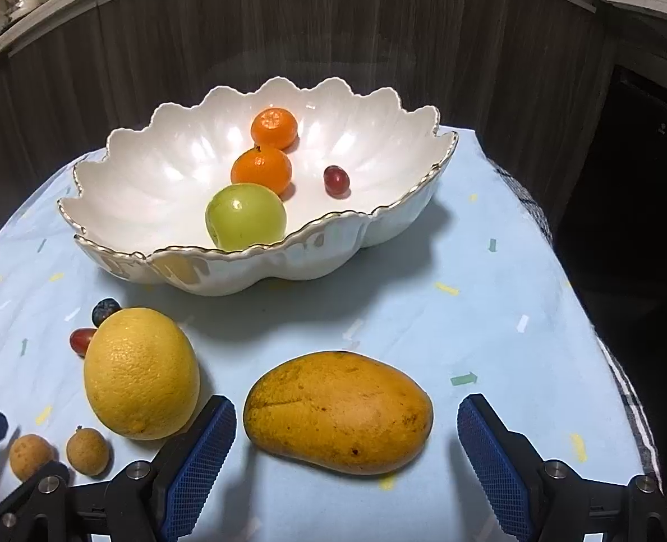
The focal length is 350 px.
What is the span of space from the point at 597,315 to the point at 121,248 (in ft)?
2.347

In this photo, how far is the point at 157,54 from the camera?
1.689 feet

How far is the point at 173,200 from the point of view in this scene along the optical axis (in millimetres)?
273

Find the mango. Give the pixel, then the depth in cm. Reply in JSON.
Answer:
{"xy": [338, 412], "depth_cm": 11.3}

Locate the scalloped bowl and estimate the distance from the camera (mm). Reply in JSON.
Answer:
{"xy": [229, 267], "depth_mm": 143}

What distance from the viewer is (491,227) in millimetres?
238

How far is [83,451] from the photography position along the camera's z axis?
0.108m

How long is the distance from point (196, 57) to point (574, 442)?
2.425 feet

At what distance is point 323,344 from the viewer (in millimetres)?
172

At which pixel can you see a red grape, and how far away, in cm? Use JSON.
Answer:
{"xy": [335, 177], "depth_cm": 25.8}

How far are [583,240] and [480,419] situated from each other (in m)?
0.671

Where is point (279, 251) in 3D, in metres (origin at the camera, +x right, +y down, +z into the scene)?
(-0.022, -0.008, 0.141)

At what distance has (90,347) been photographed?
0.119 m

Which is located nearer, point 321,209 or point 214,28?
point 321,209

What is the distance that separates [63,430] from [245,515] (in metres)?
0.114

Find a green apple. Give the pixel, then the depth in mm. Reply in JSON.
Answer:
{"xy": [245, 215], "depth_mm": 182}

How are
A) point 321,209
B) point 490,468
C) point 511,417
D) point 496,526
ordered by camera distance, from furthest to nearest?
point 321,209 → point 511,417 → point 496,526 → point 490,468

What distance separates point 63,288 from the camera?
0.669ft

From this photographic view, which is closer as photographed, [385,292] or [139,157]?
[385,292]

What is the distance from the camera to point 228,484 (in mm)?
119

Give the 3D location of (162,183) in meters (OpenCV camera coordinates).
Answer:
(-0.154, -0.082, 0.280)
